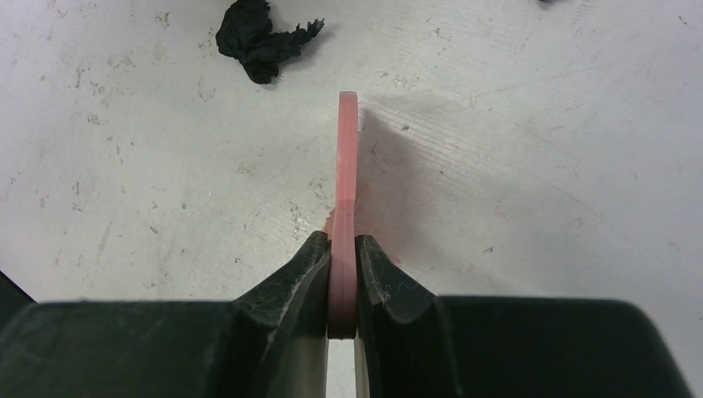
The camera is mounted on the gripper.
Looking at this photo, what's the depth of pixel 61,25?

Roughly 40.7 cm.

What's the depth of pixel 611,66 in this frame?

It's about 22.7 cm away.

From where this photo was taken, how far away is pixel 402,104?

About 27.3 cm.

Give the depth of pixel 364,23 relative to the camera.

Roughly 28.4 cm.

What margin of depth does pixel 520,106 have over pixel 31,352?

Just about 21.5 cm.

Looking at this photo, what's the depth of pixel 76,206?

It's 39.4 cm away.

